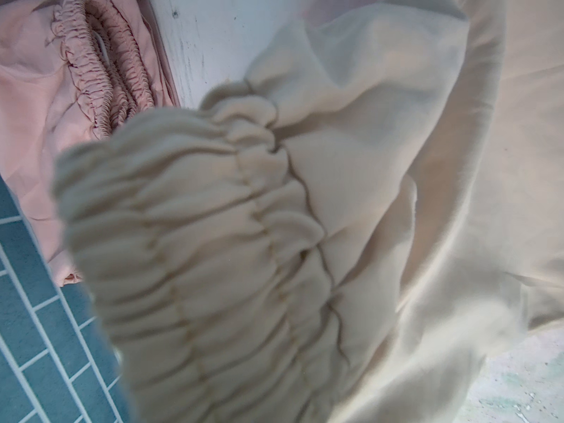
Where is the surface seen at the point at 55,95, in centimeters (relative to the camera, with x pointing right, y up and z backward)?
(-21.1, 10.0, -22.6)

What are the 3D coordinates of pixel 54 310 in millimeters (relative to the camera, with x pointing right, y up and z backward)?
(-395, -159, -395)

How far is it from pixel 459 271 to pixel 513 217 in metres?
0.057

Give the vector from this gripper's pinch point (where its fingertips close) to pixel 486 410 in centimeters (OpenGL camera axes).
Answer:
(23.0, -14.9, -16.1)

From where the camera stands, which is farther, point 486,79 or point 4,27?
point 4,27

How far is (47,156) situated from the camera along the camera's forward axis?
0.827 feet

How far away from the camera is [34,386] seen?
0.355 metres

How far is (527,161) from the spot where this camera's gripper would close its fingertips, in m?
0.215

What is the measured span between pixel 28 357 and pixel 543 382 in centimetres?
68.1

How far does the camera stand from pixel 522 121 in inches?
6.60

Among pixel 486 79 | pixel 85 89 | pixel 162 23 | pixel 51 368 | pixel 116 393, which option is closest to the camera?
pixel 486 79

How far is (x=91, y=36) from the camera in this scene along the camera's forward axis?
211 millimetres

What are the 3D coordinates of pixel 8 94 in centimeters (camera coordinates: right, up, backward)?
(-25.9, 10.4, -23.0)

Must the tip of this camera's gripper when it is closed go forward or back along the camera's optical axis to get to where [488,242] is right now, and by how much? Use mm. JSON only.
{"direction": "forward", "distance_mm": 95}

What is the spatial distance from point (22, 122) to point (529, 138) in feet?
1.452

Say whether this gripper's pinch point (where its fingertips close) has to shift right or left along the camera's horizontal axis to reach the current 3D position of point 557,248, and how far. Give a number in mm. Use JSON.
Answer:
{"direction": "right", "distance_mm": 213}

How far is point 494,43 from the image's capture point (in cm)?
14.7

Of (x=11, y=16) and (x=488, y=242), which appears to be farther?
(x=11, y=16)

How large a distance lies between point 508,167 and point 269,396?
21.5 centimetres

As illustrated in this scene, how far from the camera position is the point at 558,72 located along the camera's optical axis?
0.156 metres

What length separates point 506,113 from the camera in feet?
0.546

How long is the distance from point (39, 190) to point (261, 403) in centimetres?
36.0

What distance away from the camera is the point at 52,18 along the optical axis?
20.2cm

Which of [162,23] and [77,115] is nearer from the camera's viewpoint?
[77,115]

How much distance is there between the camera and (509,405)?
0.244m

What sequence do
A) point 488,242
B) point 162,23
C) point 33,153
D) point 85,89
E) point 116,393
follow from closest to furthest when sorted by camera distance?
point 488,242 → point 85,89 → point 162,23 → point 33,153 → point 116,393

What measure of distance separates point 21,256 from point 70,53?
1.082ft
